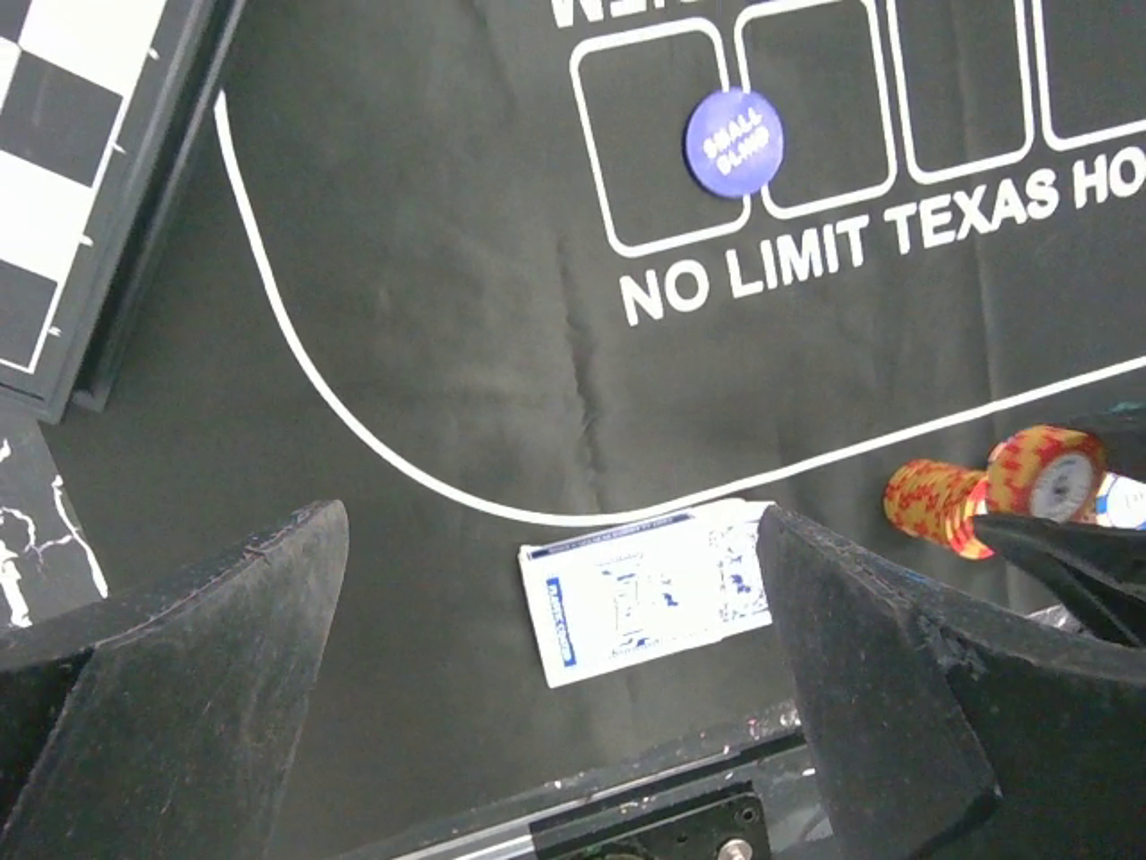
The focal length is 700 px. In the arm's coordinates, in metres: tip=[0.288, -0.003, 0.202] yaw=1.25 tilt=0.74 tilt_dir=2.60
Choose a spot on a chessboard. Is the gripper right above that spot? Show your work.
Chessboard: at (97, 72)
Spot straight below the gripper: (479, 415)
Offset right in the picture ≈ -0.137 m
Offset up in the picture ≈ 0.129 m
Picture right, in the arm's axes = (cos(yaw), sin(yaw)) = (cos(1.25), sin(1.25)) = (0.315, 0.949)
Picture up, in the arm's axes = (-sin(yaw), cos(yaw)) = (-0.949, 0.315)
Move = offset right × picture right + offset up × picture up = -0.137 × (0.315, 0.949) + 0.129 × (-0.949, 0.315) = (-0.166, -0.089) m
New position = tip + move = (0.288, -0.003) + (-0.166, -0.089) = (0.122, -0.092) m
Distance to move = √((-0.166)² + (-0.089)²) = 0.188 m
Lined up (within 0.02 m)? 0.188 ≥ 0.02, so no
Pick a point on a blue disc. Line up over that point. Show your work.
Blue disc: at (735, 135)
Spot straight below the gripper: (479, 415)
Offset right in the picture ≈ 0.119 m
Offset up in the picture ≈ 0.130 m
Picture right, in the arm's axes = (cos(yaw), sin(yaw)) = (cos(1.25), sin(1.25)) = (0.315, 0.949)
Picture up, in the arm's axes = (-sin(yaw), cos(yaw)) = (-0.949, 0.315)
Move = offset right × picture right + offset up × picture up = 0.119 × (0.315, 0.949) + 0.130 × (-0.949, 0.315) = (-0.086, 0.154) m
New position = tip + move = (0.288, -0.003) + (-0.086, 0.154) = (0.202, 0.151) m
Distance to move = √((-0.086)² + 0.154²) = 0.176 m
Lined up to begin with (within 0.02 m)? 0.176 ≥ 0.02, so no
